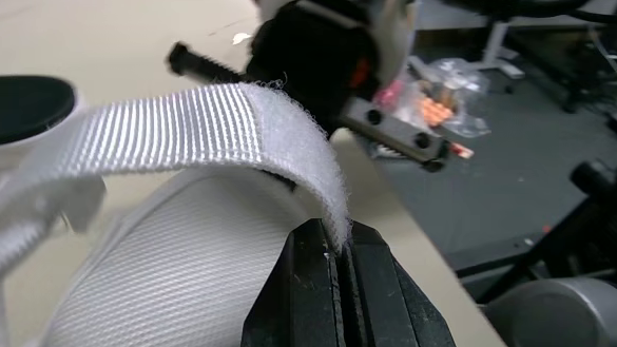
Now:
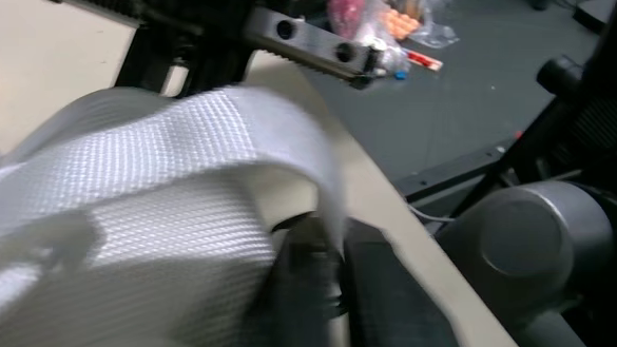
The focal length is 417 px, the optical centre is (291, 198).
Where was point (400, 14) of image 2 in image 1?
[434, 102]
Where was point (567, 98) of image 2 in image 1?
[600, 200]
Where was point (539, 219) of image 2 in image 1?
[574, 314]
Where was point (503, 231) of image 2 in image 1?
[537, 321]
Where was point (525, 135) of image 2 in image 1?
[556, 231]
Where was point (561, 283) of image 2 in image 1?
out of view
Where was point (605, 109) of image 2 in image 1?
out of view
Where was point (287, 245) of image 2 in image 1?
on the gripper
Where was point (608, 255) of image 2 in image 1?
out of view
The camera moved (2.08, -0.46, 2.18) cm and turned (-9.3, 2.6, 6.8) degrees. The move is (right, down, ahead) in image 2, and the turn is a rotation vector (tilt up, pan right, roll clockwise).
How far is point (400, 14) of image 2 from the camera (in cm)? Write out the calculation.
Same point in image 1: (434, 102)
Lens distortion: small
Without the rotation = (434, 102) rotated by (9.3, -2.6, -6.8) degrees = (404, 13)
Disparity in x = 404 − 400 = 4 px, too small to triangulate
Depth ≈ 150.3 cm
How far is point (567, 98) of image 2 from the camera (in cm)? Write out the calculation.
Same point in image 1: (600, 200)
Lens distortion: small
Without the rotation = (600, 200) rotated by (9.3, -2.6, -6.8) degrees = (571, 98)
Disparity in x = 571 − 567 = 4 px, too small to triangulate
Depth ≈ 51.4 cm
